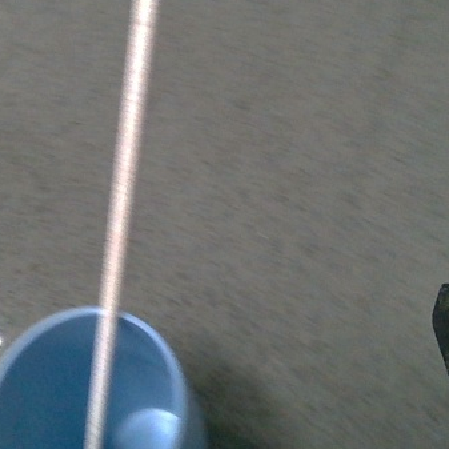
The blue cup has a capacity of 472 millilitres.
How do I reposition the tool tip sideways and up or down so it's aimed at the cup near (43, 412)? No need to be exact. 6 cm left / 13 cm down
How far is the cup near (43, 412) beyond where the jaws currently end, along the gripper axis? No need to be exact. Approx. 7 cm
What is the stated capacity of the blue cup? 472 millilitres
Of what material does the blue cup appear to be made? The blue cup appears to be made of plastic.
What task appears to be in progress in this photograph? Possibly manipulating a blue cup
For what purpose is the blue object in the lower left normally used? It is a cup, which is normally used for holding drinks.
